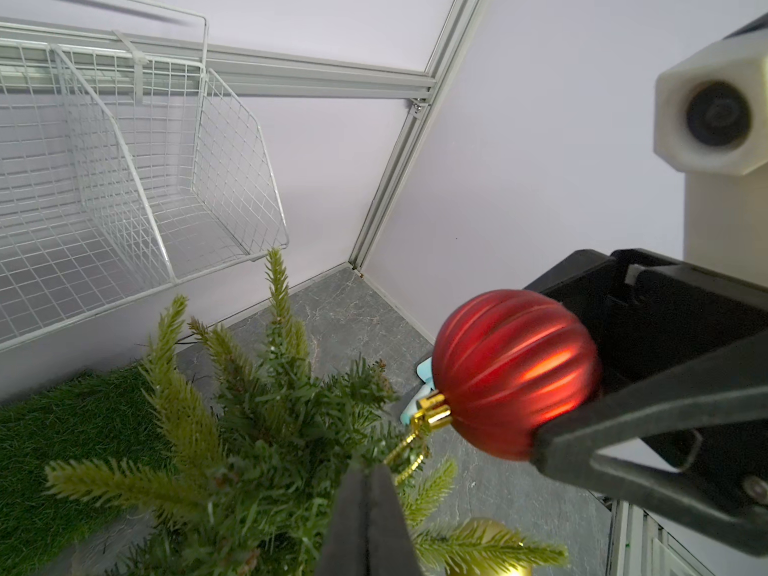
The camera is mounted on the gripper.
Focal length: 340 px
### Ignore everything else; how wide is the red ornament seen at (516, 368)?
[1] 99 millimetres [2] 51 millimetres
[2] 51 millimetres

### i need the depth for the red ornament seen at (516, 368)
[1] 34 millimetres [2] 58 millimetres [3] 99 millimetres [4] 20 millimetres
[3] 99 millimetres

